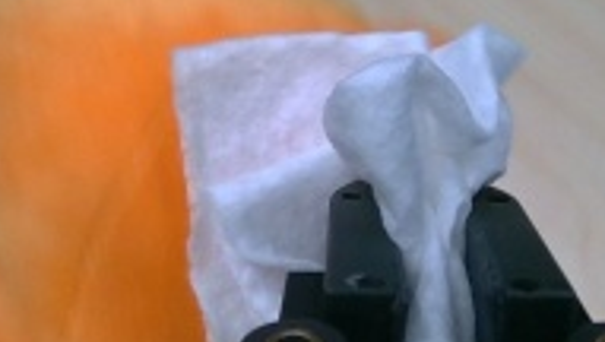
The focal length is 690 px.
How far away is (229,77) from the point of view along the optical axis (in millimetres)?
120

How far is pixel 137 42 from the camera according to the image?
134 mm

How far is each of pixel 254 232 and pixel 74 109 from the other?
0.157ft

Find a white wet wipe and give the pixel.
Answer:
(422, 175)

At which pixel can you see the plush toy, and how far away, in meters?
[58, 216], 0.126 meters

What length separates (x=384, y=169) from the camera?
0.300 feet

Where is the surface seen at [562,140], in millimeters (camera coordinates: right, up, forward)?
(91, 10, 236)

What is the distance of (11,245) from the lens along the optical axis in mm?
126

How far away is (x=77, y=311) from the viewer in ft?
0.414

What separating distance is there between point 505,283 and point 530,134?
0.582ft

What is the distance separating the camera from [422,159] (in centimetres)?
9.5

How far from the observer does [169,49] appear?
5.02 inches

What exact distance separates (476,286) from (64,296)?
78mm

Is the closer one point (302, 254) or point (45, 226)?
point (302, 254)

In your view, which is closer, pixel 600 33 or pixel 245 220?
pixel 245 220

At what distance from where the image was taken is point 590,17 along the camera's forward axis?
0.277 metres

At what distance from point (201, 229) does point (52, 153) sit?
36mm

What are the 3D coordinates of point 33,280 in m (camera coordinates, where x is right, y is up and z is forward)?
(-0.048, -0.020, 0.127)

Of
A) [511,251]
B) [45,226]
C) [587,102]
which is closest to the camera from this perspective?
[511,251]
